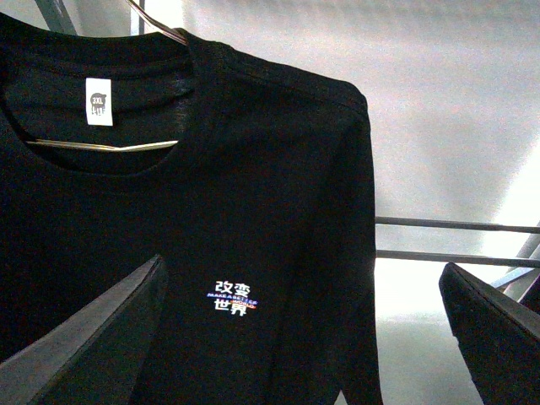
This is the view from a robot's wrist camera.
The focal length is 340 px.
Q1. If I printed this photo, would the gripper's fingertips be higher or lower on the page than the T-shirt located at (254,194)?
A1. In the photo, the gripper's fingertips appear lower than the T-shirt located at (254,194).

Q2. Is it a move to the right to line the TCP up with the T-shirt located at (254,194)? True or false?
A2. false

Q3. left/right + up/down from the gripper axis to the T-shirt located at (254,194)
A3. It's 22 millimeters to the left and 56 millimeters down in the gripper's frame.

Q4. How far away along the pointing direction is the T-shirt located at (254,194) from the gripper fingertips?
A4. 154 millimeters along the approach axis.

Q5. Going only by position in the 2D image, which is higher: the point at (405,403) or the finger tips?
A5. The finger tips are higher in the 2D image.

